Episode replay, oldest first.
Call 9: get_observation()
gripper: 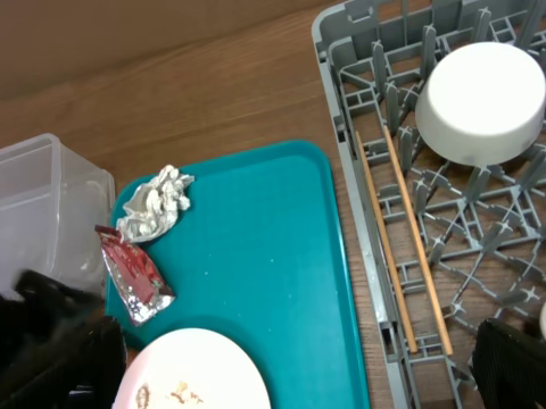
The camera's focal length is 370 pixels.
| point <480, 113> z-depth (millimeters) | 311 |
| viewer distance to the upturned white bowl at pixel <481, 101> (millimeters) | 313 |
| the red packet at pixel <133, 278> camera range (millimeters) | 450 |
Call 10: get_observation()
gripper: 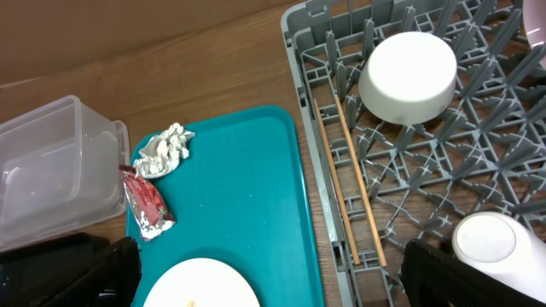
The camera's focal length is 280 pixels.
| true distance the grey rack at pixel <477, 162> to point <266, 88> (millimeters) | 324 |
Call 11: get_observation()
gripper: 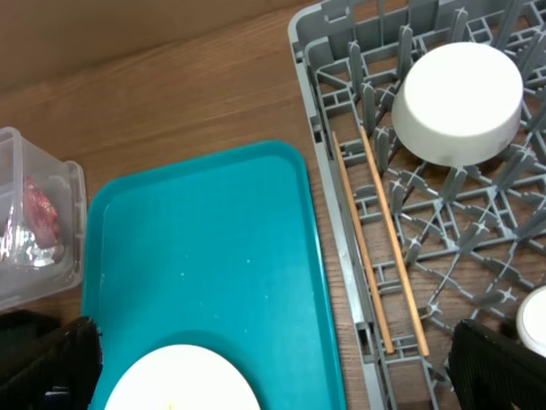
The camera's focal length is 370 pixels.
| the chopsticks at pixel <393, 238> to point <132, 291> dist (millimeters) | 317 |
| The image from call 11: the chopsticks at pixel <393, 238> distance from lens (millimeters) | 367 |
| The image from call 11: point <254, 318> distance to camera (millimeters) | 405 |
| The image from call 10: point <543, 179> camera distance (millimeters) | 312 |
